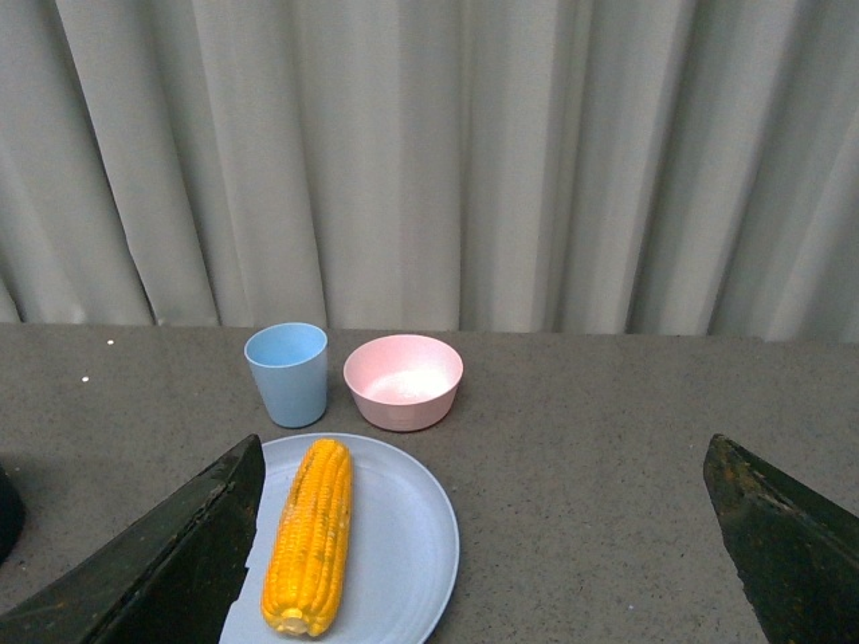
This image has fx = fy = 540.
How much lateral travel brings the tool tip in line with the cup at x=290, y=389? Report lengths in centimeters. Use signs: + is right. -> -13.8
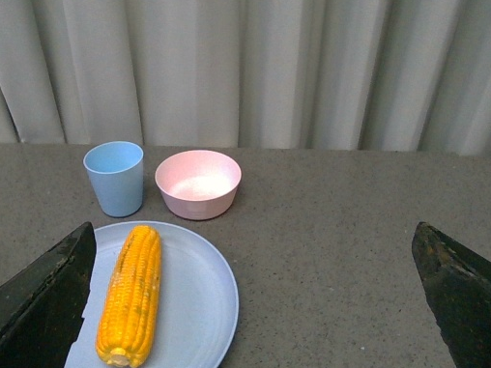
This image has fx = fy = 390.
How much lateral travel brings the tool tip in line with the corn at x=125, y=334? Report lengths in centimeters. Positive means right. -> -8.4
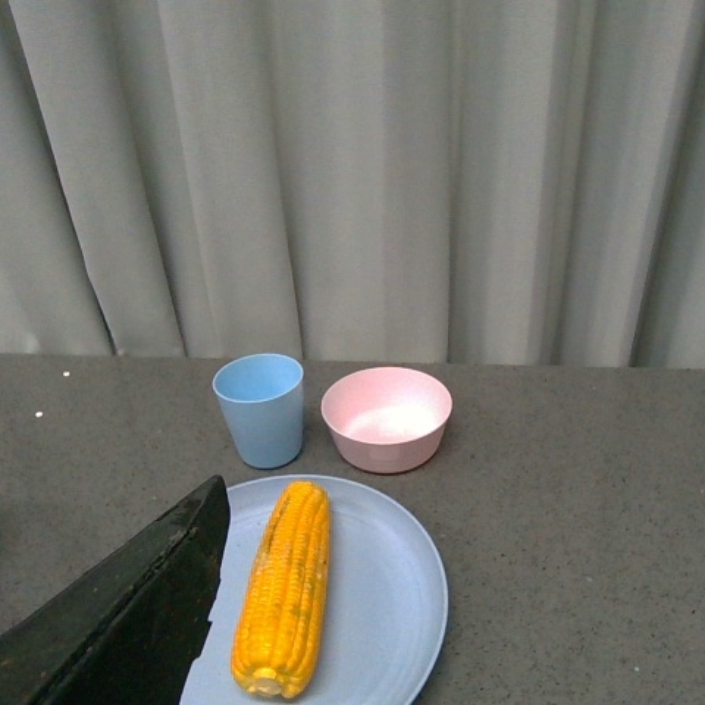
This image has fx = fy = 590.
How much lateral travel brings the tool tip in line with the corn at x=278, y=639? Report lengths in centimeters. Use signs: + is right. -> -8.2
